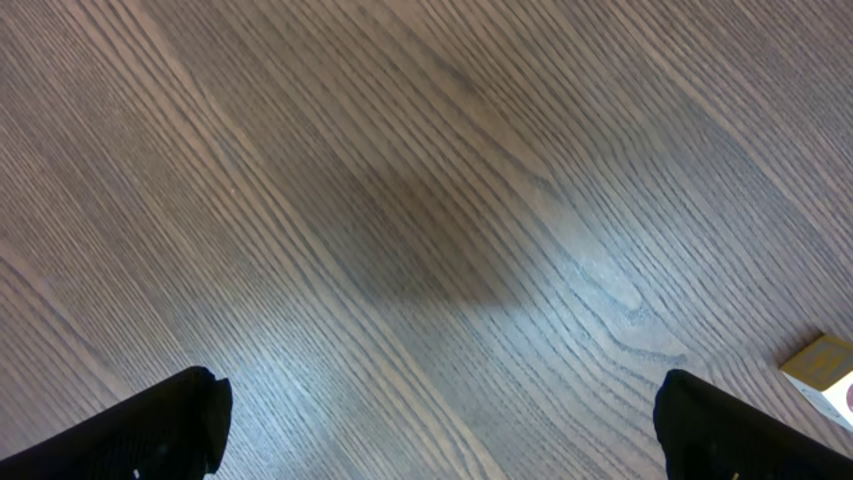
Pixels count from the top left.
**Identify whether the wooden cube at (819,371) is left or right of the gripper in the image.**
Right, as far as I can tell.

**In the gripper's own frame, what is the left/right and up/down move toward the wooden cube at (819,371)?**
Move 191mm to the right and 77mm down.

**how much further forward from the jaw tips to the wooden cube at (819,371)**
It's 90mm.

